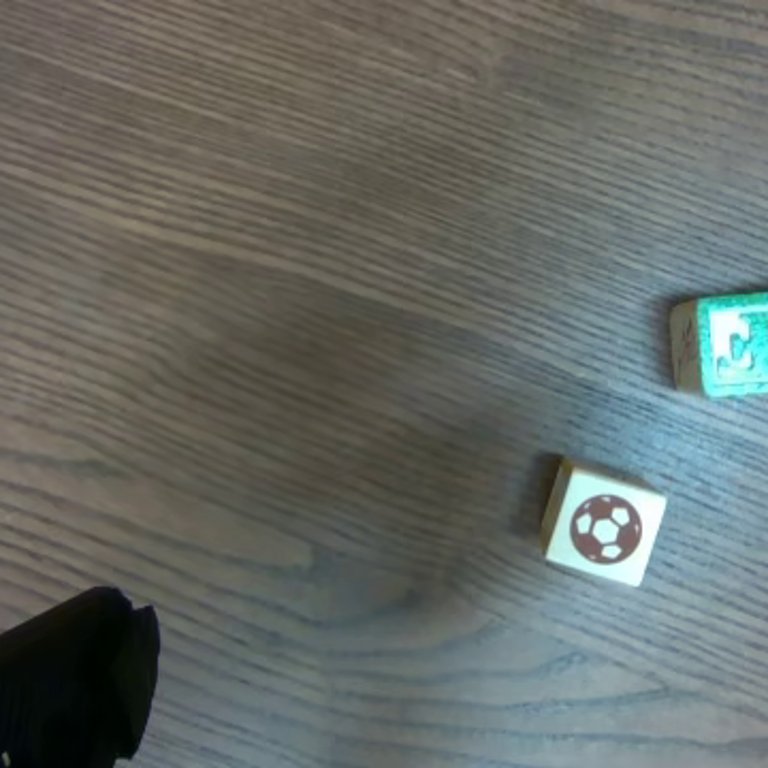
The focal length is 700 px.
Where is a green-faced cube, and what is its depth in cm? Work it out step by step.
Location: (734, 331)
Opposite edges: (731, 295), (739, 393)
Apparent size = √((739 − 731)² + (393 − 295)²) = 98 px
True size ≈ 3.0 cm
Depth = focal length × true size ÷ apparent size = 700 × 3.0 ÷ 98 = 21.4 cm
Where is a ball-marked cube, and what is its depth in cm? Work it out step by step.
Location: (602, 521)
Opposite edges: (549, 507), (655, 539)
Apparent size = √((655 − 549)² + (539 − 507)²) = 111 px
True size ≈ 3.3 cm
Depth = focal length × true size ÷ apparent size = 700 × 3.3 ÷ 111 = 20.8 cm
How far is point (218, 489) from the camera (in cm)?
24.3
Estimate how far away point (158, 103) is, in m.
0.241
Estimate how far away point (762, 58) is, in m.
0.238
